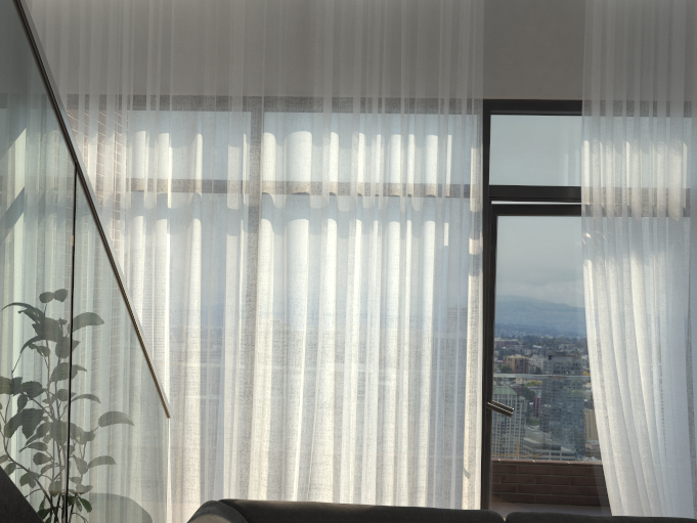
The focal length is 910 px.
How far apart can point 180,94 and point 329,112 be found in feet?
2.44

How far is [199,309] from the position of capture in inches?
182

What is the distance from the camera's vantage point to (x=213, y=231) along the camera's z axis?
15.1 feet

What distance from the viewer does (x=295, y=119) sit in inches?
184

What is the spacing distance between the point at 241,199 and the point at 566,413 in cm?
206

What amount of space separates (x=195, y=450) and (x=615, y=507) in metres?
2.06

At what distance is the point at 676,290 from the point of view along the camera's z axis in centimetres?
443

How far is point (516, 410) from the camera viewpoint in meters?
4.92

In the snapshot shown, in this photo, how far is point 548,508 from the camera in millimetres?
4869

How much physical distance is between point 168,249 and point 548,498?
2404mm

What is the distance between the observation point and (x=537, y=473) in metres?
4.88

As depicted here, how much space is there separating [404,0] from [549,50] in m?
0.78

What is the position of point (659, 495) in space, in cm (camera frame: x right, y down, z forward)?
(145, 110, 428)

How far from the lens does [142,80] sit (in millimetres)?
4688

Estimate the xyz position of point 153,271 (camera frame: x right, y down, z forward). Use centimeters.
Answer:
(-98, 5, 451)

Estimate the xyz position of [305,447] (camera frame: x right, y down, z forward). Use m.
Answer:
(-0.21, 0.93, 4.47)

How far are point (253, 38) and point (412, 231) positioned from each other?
125cm

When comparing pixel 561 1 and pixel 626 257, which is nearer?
pixel 626 257

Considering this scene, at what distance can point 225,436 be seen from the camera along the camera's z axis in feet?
14.7
